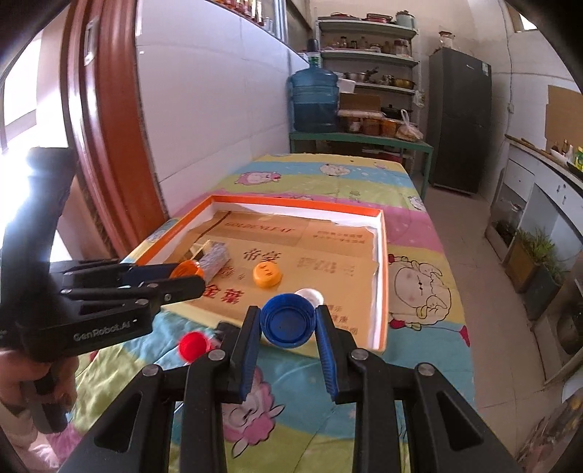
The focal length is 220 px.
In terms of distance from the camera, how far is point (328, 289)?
0.775 ft

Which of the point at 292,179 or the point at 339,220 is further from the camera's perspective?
the point at 292,179

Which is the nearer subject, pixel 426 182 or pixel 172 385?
pixel 172 385

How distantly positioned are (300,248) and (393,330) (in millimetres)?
155

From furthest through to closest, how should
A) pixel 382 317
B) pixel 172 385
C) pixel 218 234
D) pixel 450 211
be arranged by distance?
pixel 450 211 > pixel 218 234 > pixel 382 317 > pixel 172 385

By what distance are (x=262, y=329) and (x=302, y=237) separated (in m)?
0.212

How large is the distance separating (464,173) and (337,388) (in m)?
2.459

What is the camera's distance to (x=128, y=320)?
87mm

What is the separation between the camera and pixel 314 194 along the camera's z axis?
440mm

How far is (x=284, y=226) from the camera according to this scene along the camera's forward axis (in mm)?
340

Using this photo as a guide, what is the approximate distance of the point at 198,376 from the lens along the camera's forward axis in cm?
6.4

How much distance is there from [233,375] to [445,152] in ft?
7.672

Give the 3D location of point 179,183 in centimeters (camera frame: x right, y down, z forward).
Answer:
(-23.9, -15.3, 42.4)

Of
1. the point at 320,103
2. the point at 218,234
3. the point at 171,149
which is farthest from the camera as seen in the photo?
the point at 320,103

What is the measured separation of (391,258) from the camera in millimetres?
275

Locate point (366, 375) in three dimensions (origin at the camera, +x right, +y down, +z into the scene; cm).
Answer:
(2.6, 4.2, 6.6)

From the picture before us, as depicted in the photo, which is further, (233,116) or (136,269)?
(233,116)

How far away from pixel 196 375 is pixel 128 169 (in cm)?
38.8

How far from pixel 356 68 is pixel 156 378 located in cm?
265.1

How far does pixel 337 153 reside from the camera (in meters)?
1.792

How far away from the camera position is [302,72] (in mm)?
909

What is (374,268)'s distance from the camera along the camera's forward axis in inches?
9.97

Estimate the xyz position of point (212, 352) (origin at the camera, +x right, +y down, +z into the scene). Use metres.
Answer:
(-0.030, 0.039, 0.078)
